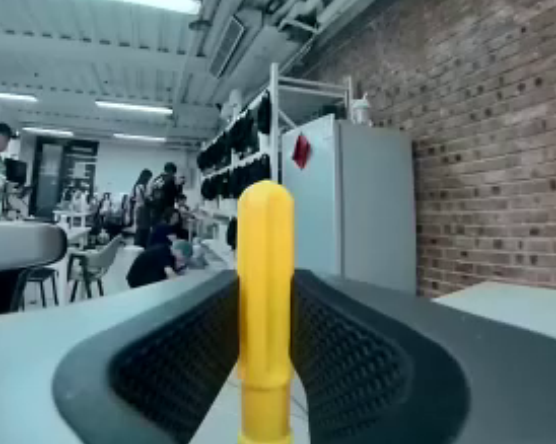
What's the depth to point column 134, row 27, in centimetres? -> Its depth is about 274.9 centimetres.
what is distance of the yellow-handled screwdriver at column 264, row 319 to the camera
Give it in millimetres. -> Looks like 115 millimetres.
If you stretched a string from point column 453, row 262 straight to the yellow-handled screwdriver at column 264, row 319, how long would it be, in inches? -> My estimate is 65.2 inches.
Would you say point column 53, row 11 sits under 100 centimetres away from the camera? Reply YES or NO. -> NO.
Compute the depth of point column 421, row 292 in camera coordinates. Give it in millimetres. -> Close to 1709 millimetres.
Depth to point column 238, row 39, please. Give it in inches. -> Roughly 98.4 inches.
